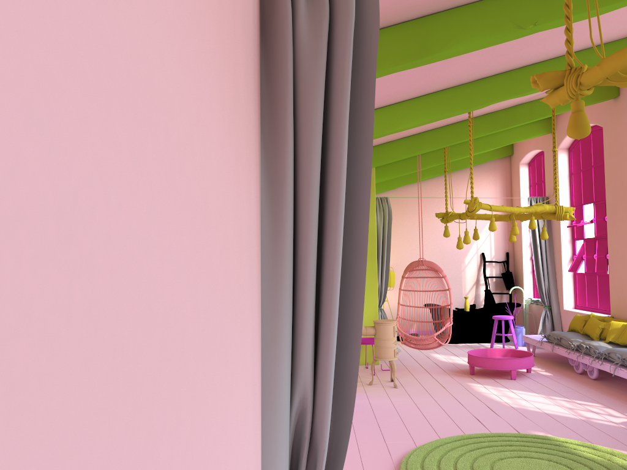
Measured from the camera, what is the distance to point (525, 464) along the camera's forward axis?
4.05 metres

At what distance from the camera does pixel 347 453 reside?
4.52 m

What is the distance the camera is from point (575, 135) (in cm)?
246

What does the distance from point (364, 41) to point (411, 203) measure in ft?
33.4

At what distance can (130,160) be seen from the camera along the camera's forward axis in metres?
0.50

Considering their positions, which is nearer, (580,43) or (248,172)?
(248,172)

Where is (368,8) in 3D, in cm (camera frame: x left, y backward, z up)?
(-18, -181, 77)

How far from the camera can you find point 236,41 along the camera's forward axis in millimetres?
1230

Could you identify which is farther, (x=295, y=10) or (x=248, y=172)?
(x=295, y=10)

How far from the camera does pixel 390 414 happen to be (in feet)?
18.6

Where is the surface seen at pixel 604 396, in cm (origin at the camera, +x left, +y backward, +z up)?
(-331, -619, -177)

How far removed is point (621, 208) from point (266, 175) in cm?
738

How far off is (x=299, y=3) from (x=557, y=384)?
6513 millimetres

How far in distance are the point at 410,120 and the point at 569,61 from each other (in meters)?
2.93

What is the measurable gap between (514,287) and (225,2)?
35.0 ft

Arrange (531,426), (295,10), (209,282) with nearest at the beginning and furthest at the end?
(209,282), (295,10), (531,426)

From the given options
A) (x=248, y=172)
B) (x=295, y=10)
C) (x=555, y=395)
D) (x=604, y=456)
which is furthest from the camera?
(x=555, y=395)

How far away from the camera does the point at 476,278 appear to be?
1171 centimetres

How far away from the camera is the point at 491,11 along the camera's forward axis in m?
3.52

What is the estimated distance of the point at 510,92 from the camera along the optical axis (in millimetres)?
5551

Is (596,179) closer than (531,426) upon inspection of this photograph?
No

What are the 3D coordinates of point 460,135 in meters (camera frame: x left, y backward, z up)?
(-2.05, -7.58, 1.48)

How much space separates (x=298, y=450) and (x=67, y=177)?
1541 millimetres
